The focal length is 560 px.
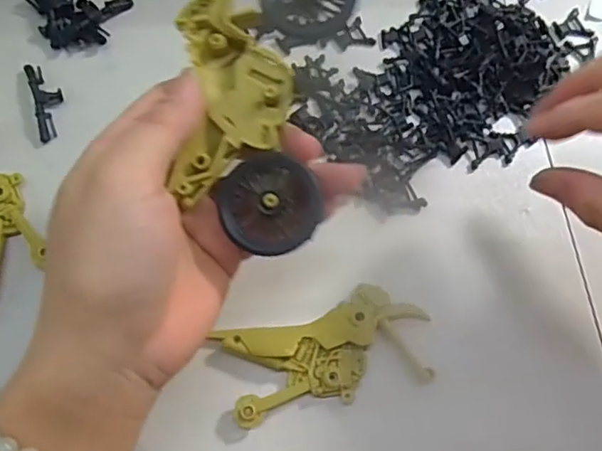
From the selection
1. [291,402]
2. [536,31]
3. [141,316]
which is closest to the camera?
[141,316]

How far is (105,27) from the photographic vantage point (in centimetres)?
32.6

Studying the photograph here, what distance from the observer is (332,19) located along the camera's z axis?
0.217 metres

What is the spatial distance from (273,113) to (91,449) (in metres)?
0.133

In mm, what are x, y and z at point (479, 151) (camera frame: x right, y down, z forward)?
(98, -40, 308)

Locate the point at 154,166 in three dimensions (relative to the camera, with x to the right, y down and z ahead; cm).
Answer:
(-4.8, -1.9, 18.4)

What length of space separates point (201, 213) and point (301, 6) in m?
0.089

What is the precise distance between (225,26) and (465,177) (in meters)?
0.156

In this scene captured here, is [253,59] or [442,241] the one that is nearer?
[253,59]

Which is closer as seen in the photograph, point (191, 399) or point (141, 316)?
point (141, 316)

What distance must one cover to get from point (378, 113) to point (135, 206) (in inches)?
6.95

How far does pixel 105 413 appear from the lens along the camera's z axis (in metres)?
0.182

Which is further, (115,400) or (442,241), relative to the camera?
(442,241)

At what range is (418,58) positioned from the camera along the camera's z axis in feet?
1.062

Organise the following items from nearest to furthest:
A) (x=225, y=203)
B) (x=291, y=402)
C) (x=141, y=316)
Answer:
(x=141, y=316) < (x=225, y=203) < (x=291, y=402)

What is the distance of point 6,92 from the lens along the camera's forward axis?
314 mm

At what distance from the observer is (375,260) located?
28.8 cm

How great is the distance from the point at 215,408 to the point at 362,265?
100mm

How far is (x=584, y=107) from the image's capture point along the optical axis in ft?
0.679

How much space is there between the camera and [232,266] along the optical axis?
0.734 feet

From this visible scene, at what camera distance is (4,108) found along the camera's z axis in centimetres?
31.0

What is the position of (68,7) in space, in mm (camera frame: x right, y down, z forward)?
(-134, -126, 325)
